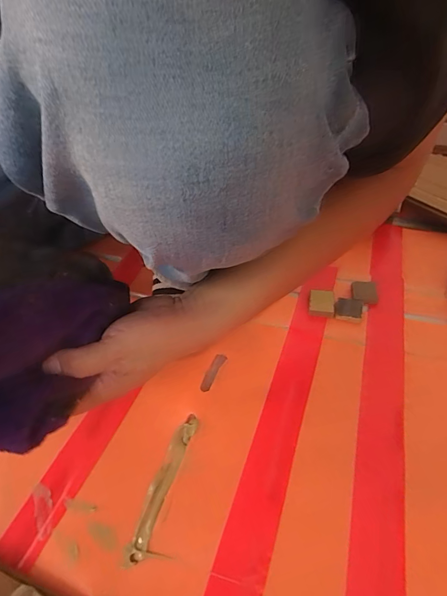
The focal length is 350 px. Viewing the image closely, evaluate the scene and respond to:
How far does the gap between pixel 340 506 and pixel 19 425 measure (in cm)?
27.6

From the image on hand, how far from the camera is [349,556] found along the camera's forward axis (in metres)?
0.29

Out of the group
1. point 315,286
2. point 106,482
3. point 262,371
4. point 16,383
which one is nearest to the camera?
point 16,383

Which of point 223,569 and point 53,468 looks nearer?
point 223,569

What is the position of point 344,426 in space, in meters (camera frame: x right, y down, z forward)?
(0.124, 0.133, 0.362)

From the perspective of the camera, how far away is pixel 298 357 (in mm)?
436

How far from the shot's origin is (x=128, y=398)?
1.317 feet

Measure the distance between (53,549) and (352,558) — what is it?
0.25 m

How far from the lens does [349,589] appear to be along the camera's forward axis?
27.1 centimetres

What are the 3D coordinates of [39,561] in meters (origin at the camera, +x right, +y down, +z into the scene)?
(-0.157, 0.225, 0.293)

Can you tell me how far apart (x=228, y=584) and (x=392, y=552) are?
135 mm

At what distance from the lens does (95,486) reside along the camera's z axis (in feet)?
1.11

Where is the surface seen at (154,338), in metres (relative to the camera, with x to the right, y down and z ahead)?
(-0.055, 0.033, 0.278)

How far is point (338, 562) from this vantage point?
286 mm

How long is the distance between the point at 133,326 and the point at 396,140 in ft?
0.75

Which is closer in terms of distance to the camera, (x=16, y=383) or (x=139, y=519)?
(x=16, y=383)

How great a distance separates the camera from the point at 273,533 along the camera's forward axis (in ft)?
0.99

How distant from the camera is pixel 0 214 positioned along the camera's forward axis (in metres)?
0.43

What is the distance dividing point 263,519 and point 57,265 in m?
0.29

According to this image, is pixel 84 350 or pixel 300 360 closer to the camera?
pixel 84 350

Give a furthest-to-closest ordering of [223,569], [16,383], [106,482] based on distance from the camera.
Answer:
[106,482] > [223,569] > [16,383]

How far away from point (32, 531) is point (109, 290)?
0.771 feet

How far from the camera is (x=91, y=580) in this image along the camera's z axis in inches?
11.04
